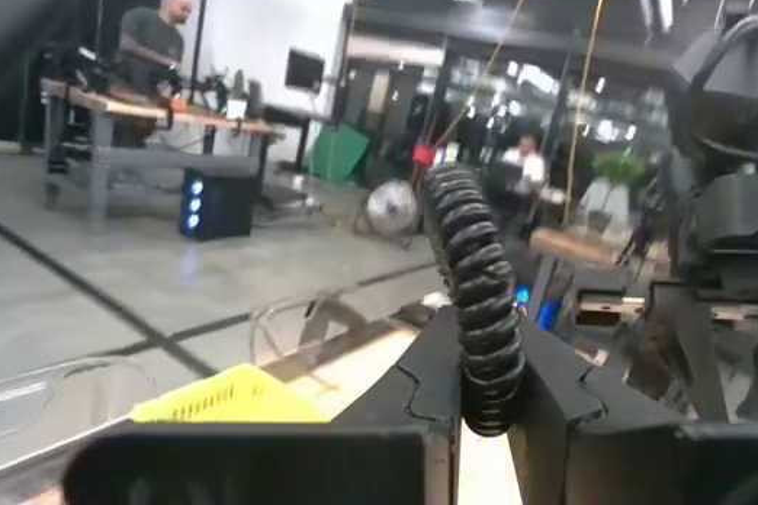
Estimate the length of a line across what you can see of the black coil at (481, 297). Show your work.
Real size: about 1.0 cm
Edge pixels: (453, 304), (513, 291)
Size in pixels = sqrt((513 - 453)^2 + (304 - 291)^2) = 61 px
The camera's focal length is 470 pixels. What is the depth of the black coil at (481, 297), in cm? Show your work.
Depth = focal length * real size / size in pixels = 470 * 1.0 / 61 = 7.7 cm
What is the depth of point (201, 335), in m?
2.203
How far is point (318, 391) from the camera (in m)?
0.540
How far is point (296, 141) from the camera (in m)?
4.864
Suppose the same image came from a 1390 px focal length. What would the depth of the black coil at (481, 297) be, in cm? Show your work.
Depth = focal length * real size / size in pixels = 1390 * 1.0 / 61 = 22.8 cm
